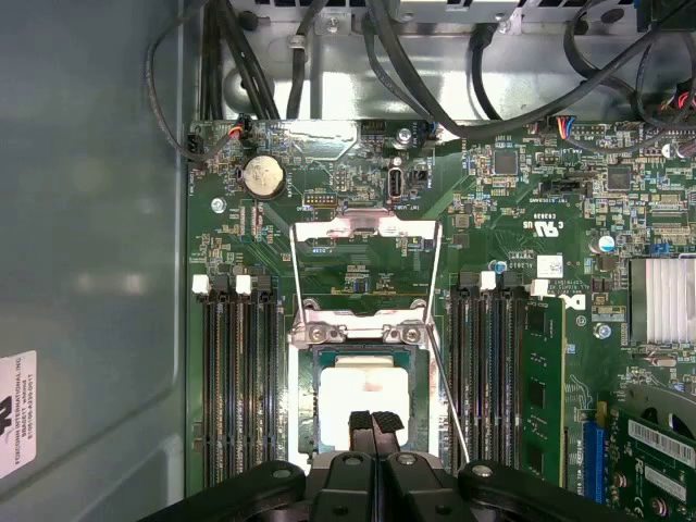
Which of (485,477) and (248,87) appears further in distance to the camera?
(248,87)

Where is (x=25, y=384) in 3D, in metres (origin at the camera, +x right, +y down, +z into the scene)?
(-0.086, 0.032, 0.115)

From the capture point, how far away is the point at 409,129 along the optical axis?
0.219m

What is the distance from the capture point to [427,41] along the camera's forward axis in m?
0.234

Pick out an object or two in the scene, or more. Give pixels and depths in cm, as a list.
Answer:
- cpu cover (364,231): 21.6 cm

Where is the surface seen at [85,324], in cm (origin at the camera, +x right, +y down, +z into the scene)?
(-8.5, 1.9, 14.0)

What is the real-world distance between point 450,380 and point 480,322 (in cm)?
3.2

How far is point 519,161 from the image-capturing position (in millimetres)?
220

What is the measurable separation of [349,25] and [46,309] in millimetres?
201

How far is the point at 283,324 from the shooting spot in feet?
0.716

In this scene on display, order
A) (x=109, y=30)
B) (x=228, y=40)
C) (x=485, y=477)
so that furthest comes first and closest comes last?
(x=228, y=40)
(x=109, y=30)
(x=485, y=477)

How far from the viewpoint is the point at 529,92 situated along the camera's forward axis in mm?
233

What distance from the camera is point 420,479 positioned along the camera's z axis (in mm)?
102

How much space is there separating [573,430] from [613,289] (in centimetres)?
7.4

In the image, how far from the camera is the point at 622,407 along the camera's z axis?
196mm

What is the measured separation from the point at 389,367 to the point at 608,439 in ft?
0.355

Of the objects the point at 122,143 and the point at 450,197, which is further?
the point at 450,197

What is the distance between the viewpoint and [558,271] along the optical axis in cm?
21.8
